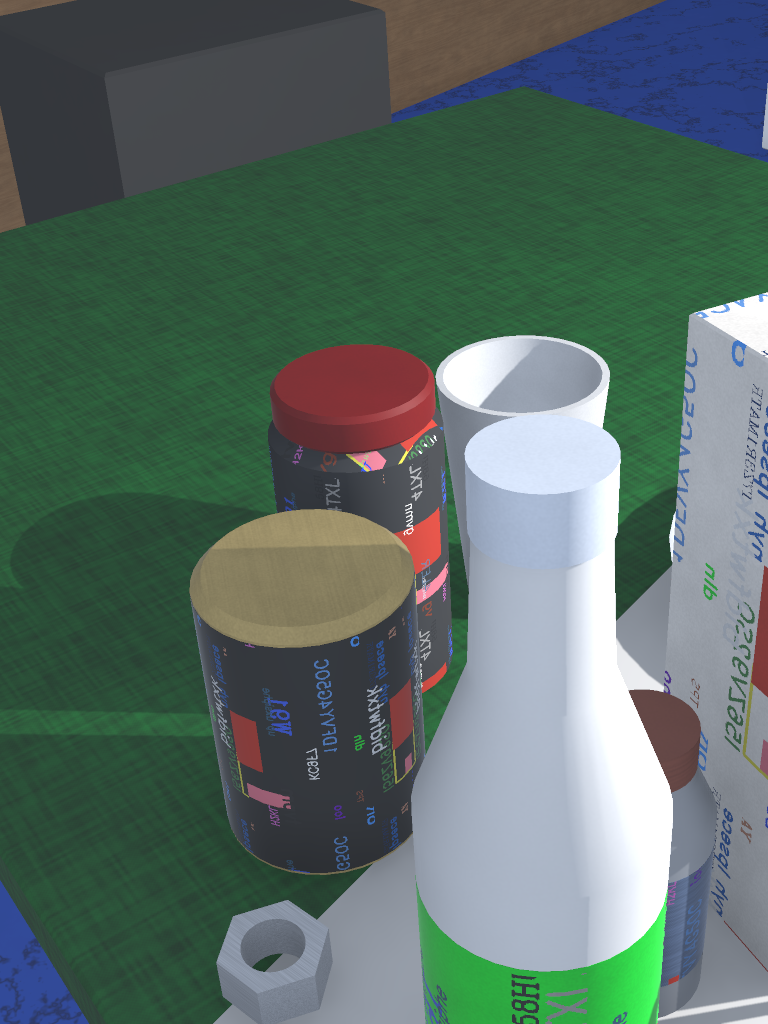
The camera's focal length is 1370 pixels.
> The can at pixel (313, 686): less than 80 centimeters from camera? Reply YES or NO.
YES.
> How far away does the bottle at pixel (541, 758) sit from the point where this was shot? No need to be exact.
28 centimeters.
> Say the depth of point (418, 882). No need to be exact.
32 centimeters.
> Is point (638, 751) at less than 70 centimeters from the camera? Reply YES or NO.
YES.
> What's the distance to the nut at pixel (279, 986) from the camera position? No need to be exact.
42 centimeters.
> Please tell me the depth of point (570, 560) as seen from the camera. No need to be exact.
26 centimeters.
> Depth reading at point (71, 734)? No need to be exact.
55 centimeters.
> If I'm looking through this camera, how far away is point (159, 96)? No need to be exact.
142 centimeters.
